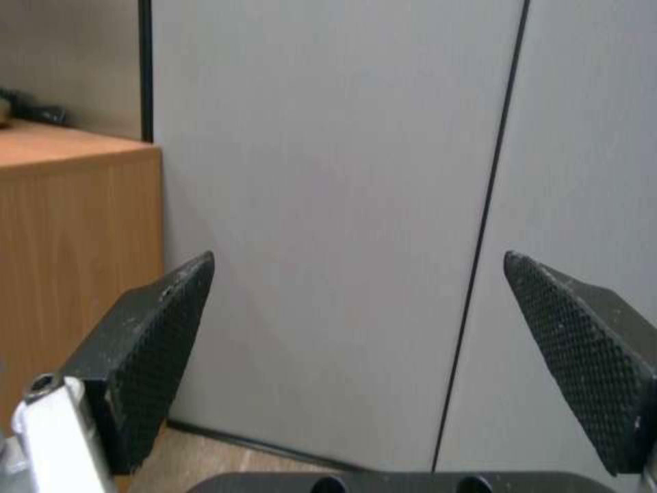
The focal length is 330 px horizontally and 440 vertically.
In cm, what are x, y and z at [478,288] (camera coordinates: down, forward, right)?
(4.8, 49.4, 22.0)

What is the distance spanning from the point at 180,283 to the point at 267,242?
1.387 ft

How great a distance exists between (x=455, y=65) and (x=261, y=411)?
510 millimetres

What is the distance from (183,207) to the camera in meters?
0.522

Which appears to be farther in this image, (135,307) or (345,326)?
(345,326)

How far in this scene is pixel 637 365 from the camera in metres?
0.071

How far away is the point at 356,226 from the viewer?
0.497 metres

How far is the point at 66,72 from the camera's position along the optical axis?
50.5 centimetres

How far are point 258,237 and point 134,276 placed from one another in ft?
0.595

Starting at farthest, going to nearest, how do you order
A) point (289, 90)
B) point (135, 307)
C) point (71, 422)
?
point (289, 90) > point (135, 307) > point (71, 422)

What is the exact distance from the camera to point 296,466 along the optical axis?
61.0 cm

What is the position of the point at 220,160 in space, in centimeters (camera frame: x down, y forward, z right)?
(-9.6, 50.1, -16.5)

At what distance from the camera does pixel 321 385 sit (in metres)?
0.560

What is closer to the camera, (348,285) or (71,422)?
(71,422)

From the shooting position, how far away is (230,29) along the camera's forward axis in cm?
46.3

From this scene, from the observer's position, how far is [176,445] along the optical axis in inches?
23.52

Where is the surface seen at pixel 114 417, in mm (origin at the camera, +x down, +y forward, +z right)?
(28, 71, -46)

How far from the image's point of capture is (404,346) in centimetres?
52.8

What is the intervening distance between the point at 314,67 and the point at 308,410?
0.413m

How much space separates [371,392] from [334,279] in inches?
6.28

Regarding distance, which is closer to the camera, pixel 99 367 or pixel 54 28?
pixel 99 367

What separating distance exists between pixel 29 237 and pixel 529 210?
1.943 feet

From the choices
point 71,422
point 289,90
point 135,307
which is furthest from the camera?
point 289,90
